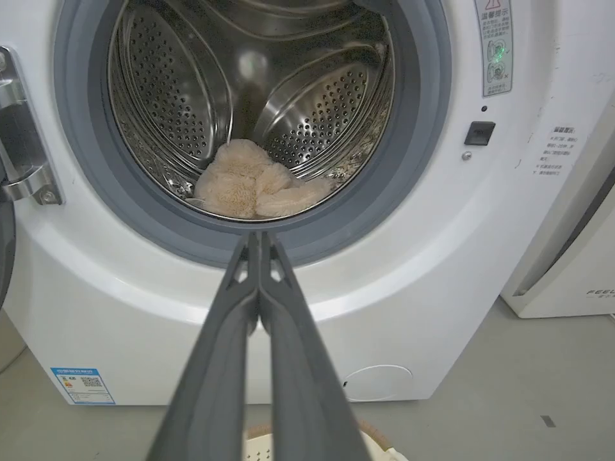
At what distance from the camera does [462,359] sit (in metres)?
0.676

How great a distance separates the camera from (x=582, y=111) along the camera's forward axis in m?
0.288

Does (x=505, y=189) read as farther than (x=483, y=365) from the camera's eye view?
No

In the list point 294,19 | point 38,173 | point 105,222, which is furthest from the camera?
point 294,19

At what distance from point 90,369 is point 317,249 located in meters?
0.371

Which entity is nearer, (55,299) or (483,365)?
(55,299)

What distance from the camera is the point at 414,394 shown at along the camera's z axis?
1.814 ft

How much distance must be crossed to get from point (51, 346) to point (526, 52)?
0.609m

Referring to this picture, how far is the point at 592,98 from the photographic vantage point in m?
0.283

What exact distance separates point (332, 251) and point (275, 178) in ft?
0.502

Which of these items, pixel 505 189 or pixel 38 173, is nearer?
pixel 38 173

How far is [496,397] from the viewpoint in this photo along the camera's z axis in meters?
0.618

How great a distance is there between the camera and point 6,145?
0.780 ft

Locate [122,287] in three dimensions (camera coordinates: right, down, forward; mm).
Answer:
(-218, 68, 344)

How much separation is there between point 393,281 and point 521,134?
0.195 metres

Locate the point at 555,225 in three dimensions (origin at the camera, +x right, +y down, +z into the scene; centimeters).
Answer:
(48.3, -1.1, 66.6)

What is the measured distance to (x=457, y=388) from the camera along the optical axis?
0.624m

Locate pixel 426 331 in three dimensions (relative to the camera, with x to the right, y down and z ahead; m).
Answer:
(0.156, 0.135, 0.442)

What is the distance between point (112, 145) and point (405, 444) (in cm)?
60.9

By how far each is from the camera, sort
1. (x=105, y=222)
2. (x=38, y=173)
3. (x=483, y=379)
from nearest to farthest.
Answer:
1. (x=38, y=173)
2. (x=105, y=222)
3. (x=483, y=379)

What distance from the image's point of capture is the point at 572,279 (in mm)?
687

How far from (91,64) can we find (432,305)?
44.0cm

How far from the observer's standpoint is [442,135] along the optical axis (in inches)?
12.03
